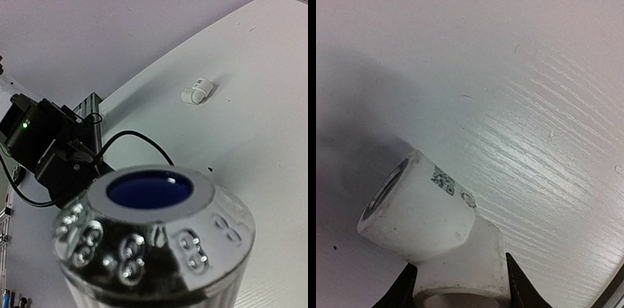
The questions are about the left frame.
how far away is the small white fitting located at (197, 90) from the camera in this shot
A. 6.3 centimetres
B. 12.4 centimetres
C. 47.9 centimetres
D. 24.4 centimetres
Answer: C
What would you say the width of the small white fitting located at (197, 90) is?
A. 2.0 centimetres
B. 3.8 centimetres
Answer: B
